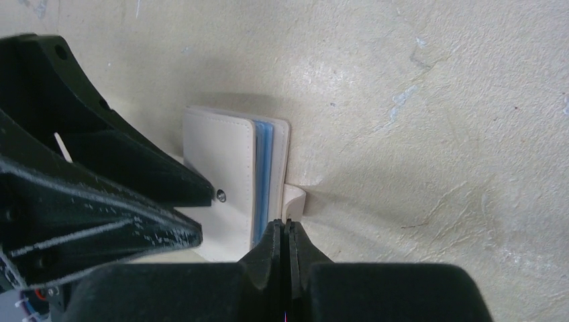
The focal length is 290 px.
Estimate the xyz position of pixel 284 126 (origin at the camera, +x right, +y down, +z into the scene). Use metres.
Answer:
(-0.004, -0.024, 0.180)

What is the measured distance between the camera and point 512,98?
0.418ft

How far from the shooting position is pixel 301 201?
179mm

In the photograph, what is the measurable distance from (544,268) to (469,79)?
0.096 meters

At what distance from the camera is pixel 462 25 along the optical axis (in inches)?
5.12

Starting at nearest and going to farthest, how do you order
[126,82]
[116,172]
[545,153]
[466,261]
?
1. [545,153]
2. [466,261]
3. [116,172]
4. [126,82]

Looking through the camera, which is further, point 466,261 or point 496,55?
point 466,261

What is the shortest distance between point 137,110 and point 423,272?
263 mm

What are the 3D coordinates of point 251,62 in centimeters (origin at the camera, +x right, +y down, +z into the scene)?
(-2.4, -6.5, 18.4)

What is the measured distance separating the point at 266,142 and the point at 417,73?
0.291ft

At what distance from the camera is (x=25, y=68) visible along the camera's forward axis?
13.8cm

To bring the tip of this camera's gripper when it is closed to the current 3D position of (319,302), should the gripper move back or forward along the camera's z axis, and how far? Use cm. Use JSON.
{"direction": "back", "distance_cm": 11.2}

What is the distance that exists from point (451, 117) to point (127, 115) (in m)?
0.248

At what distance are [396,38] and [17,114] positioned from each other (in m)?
0.169

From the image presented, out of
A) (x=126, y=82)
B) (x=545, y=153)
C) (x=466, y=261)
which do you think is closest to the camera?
(x=545, y=153)

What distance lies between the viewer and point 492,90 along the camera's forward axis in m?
0.130

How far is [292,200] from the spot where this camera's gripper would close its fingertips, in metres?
0.025

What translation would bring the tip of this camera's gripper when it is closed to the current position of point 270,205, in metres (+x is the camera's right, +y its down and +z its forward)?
(-0.011, 0.000, 0.040)

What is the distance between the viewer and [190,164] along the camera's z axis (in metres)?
0.202

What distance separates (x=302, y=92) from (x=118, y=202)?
11.3 cm

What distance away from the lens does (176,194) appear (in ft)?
0.603

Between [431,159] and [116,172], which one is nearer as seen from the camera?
[431,159]

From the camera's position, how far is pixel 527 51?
4.80 inches

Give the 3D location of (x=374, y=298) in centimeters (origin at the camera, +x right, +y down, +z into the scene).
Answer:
(0.9, 1.4, 3.1)

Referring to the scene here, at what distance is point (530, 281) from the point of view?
5.47 inches

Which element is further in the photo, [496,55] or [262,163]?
[262,163]

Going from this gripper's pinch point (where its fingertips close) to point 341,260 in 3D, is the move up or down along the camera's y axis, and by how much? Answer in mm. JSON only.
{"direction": "down", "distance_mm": 34}
